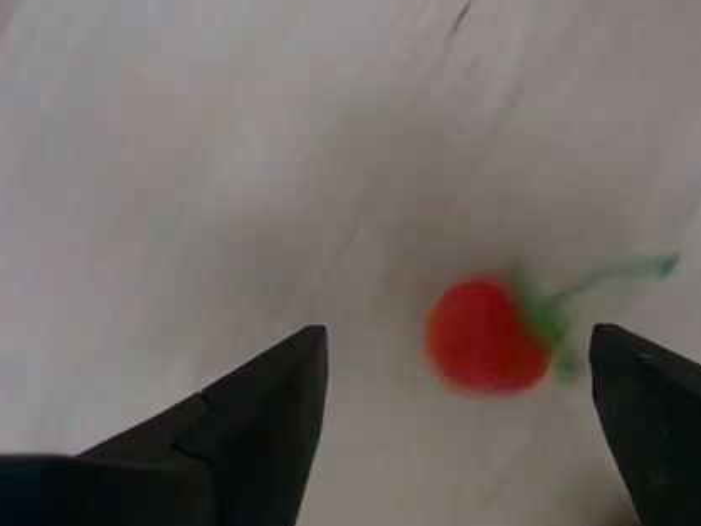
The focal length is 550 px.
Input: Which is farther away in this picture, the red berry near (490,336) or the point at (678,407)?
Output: red berry near (490,336)
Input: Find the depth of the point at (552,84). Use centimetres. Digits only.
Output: 11
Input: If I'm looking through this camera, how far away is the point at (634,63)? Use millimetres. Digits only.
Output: 107
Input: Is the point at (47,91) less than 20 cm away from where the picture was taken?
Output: Yes.
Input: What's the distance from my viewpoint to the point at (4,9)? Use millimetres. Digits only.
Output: 109
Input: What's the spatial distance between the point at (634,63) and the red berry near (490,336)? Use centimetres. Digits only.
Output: 6
